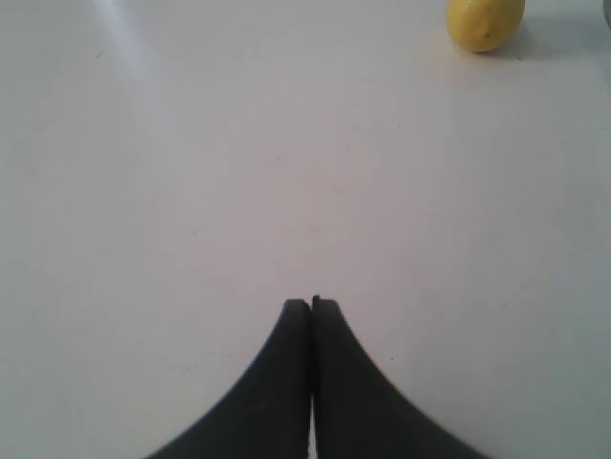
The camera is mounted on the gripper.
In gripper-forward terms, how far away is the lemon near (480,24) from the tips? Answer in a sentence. Depth-wise, along the approach, the lemon near (480,24) lies in front of the fingers by 265 millimetres.
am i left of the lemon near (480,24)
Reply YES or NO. YES.
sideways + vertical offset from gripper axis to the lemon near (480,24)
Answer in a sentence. Aligning the claw with the lemon near (480,24) in the tool frame takes 125 millimetres to the right and 76 millimetres up.
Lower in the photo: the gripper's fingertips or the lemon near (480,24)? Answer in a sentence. The gripper's fingertips are lower in the photo.
